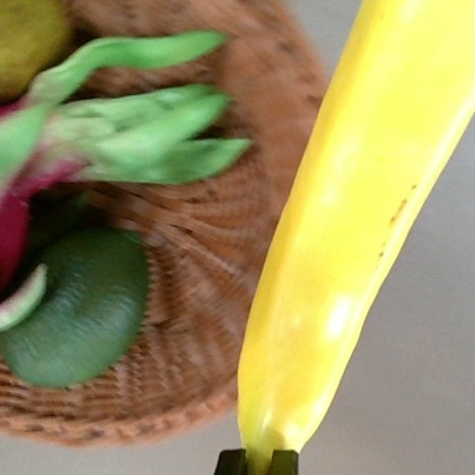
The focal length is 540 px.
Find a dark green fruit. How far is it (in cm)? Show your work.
Pixel: (86, 322)
Endpoints: (42, 385), (117, 230)
Span in the image = √((117 - 42)² + (385 - 230)²) = 172 px
True span ≈ 8.0 cm
Depth = focal length × true span / span in the image = 540 × 8.0 / 172 = 25.1 cm
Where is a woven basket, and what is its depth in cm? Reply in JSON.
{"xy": [205, 229], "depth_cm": 28.3}
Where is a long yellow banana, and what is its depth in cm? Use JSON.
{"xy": [442, 15], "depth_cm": 11.1}
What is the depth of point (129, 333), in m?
0.252
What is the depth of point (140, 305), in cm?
25.2
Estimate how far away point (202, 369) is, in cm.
28.3
